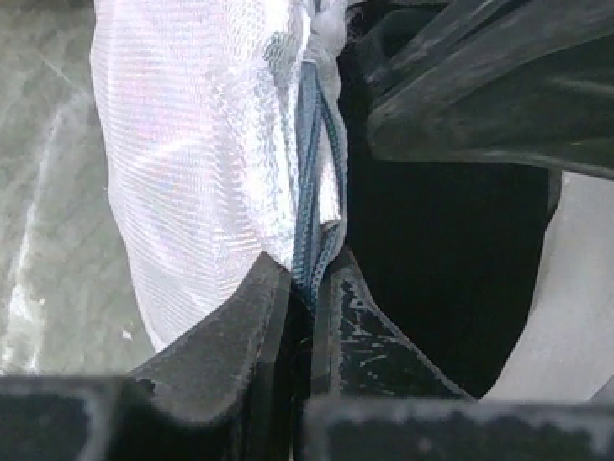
| real distance the point at (540, 147) to the point at (9, 180) (cm) | 23.8 |
| the point at (169, 71) camera depth (cm) | 14.8 |
| depth at the point at (51, 320) (cm) | 29.6 |
| the point at (540, 147) range from camera (cm) | 12.7 |
| the point at (15, 51) z-depth (cm) | 30.8 |
